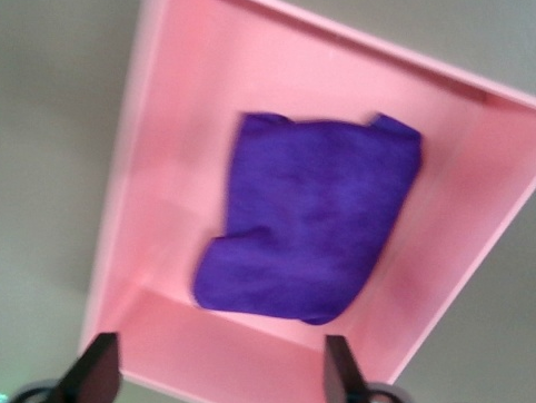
width across the cloth seen at <319, 187> (m):
0.14
the cloth seen at <319, 187> depth from viewpoint (m):
0.35
